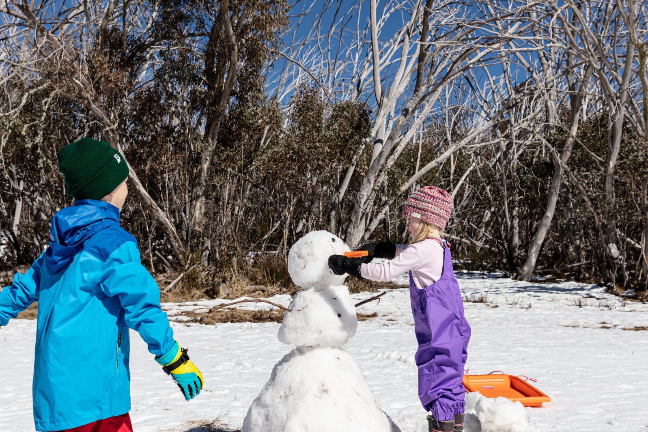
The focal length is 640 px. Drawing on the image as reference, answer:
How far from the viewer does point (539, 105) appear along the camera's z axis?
1589 cm

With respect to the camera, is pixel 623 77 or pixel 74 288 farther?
pixel 623 77

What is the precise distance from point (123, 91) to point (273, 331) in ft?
20.5

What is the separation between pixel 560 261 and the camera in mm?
17655

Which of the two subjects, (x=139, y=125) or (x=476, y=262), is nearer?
(x=139, y=125)

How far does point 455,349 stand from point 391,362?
10.6 ft

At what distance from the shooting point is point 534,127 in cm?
1556

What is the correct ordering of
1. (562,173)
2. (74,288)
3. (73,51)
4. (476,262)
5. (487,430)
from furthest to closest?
(476,262)
(562,173)
(73,51)
(487,430)
(74,288)

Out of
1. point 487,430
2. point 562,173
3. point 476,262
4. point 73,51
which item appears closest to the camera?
point 487,430

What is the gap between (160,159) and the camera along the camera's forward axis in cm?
1274

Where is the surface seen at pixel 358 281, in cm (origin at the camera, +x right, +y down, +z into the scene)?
(70, 135, 1306)

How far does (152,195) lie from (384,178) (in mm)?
4821

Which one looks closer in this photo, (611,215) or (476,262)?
(611,215)

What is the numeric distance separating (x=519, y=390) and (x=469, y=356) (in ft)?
6.44

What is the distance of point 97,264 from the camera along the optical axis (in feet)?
7.43

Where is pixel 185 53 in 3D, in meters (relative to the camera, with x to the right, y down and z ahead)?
(-2.74, -3.19, 12.95)

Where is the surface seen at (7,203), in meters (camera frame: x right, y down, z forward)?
(-7.27, -0.27, 14.81)

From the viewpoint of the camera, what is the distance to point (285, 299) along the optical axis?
10711 millimetres

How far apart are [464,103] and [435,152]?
249cm

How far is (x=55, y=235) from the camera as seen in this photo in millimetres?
2330

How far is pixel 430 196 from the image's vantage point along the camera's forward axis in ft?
11.2

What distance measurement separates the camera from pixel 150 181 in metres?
13.1

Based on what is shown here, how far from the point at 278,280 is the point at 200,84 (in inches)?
167
